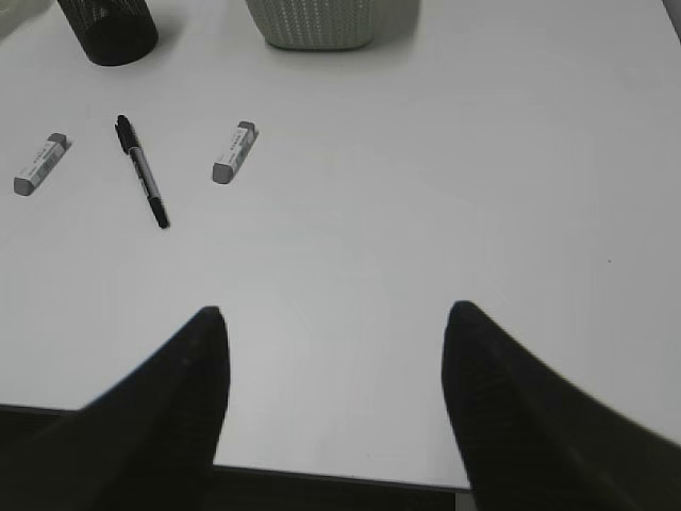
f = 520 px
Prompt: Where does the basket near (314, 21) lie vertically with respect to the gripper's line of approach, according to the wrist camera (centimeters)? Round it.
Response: Up by 5 cm

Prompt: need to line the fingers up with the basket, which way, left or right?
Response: Left

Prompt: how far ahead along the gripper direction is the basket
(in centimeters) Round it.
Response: 43 cm

